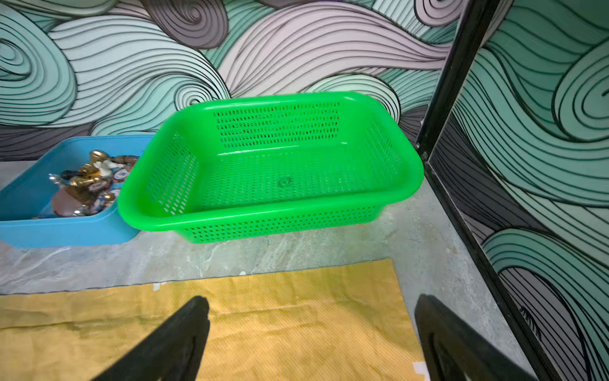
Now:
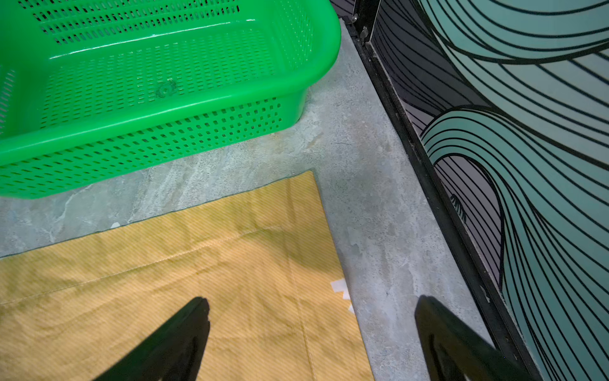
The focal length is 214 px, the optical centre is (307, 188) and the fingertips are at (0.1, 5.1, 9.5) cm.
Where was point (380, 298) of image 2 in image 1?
out of view
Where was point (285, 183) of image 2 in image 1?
[369, 265]
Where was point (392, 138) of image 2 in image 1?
[458, 243]
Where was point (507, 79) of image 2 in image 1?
[559, 213]
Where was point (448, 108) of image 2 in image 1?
[508, 225]
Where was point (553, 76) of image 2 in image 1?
[599, 218]
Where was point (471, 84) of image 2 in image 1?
[527, 211]
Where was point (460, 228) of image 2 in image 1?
[535, 343]
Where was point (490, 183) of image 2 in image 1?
[562, 302]
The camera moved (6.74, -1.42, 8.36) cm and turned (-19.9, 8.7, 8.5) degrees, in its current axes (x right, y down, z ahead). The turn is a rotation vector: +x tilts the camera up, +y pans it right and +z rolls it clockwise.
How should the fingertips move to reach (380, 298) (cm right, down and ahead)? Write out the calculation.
Match in image 1: out of view, so can't triangulate
Estimated depth ≈ 19.4 cm
Right of the camera ≈ 6.7 cm
Down from the camera ≈ 9.3 cm
From the fingertips = (right, down, depth) - fingertips = (6.7, 9.3, 19.4) - (0.1, 5.1, 9.5) = (6.6, 4.2, 9.9) cm
Would closing now pinch that exact spot? no
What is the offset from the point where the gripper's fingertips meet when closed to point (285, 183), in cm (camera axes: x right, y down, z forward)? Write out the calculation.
Match in image 1: (369, 265)
Lens distortion: small
With the camera's turn undone = (369, 265) rotated by (19.9, -8.7, -8.5) degrees = (337, 180)
Disparity in x = 337 - 285 = 52 px
Pixels from centre = 337 - 307 = 30 px
Depth = (focal length × move right - pixels from centre × move ahead) / disparity = (214 × 6.74 - 30 × 8.36) / 52 = (1442.36 - 250.8) / 52 = 1191.56 / 52 = 22.9 cm
Right of the camera = (x - centre x) × depth / focal length = (285 - 307) × 22.9 / 214 = -2.4 cm
Down from the camera = (y - centre y) × depth / focal length = (183 - 188) × 22.9 / 214 = -0.5 cm
From the fingertips = (right, down, depth) - fingertips = (-2.4, -0.5, 22.9) - (0.1, 5.1, 9.5) = (-2.5, -5.6, 13.4) cm
Would closing now pinch that exact spot? no
